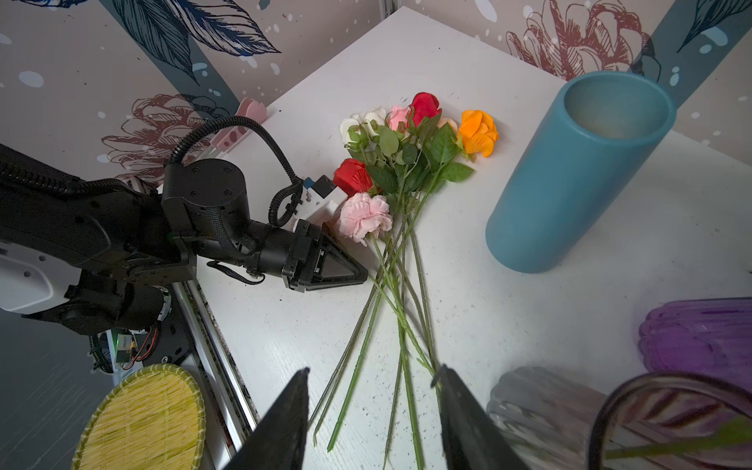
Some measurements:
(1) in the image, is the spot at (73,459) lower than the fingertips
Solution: Yes.
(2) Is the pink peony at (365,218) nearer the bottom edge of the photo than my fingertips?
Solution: No.
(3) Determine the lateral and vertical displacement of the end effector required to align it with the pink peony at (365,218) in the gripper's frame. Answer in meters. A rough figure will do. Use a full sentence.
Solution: Aligning the claw with the pink peony at (365,218) in the end effector's frame takes 0.01 m to the left and 0.06 m down.
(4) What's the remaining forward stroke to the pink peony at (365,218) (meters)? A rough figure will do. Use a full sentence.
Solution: Measured along the approach axis, the fingertips are short of the pink peony at (365,218) by 0.28 m.
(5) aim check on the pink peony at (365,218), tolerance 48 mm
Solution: No.
